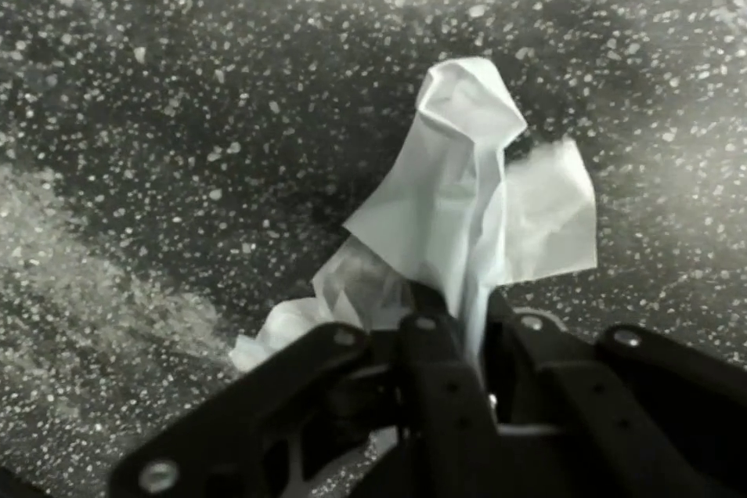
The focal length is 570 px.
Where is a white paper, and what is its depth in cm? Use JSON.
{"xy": [469, 225], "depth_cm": 14.7}
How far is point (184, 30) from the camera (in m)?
0.17
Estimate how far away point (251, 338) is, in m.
0.21
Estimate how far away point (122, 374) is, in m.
0.22
